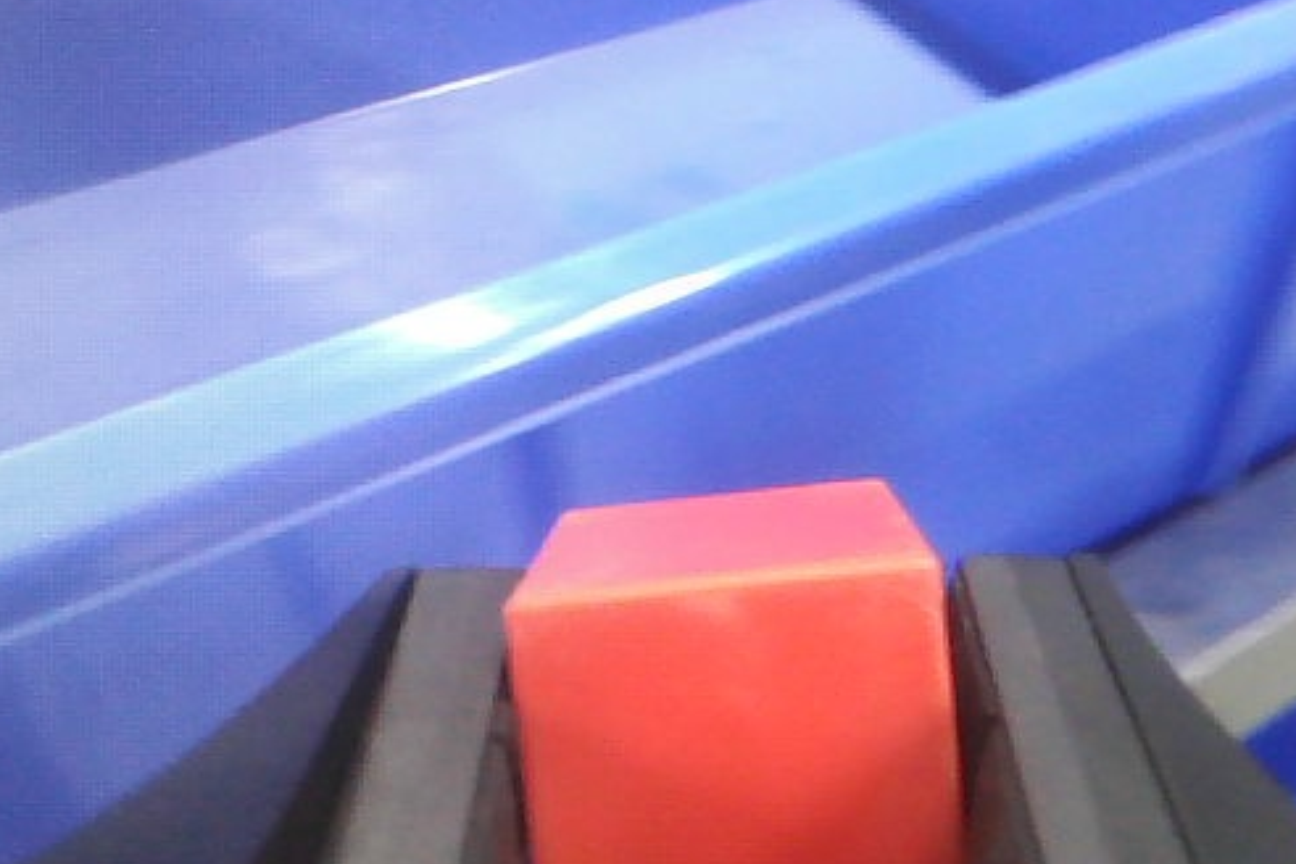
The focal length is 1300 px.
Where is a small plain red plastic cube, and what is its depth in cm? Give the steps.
Location: (733, 680)
Endpoints: (525, 768), (955, 729)
Size in the image = sqrt((955 - 525)^2 + (768 - 729)^2) = 432 px
Actual size ≈ 3.3 cm
Depth = focal length * actual size / size in the image = 1300 * 3.3 / 432 = 9.9 cm
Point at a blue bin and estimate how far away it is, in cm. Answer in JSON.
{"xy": [1002, 130], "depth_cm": 21.8}
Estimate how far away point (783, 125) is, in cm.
51.4
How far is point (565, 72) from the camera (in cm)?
53.9
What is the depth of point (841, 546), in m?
0.106
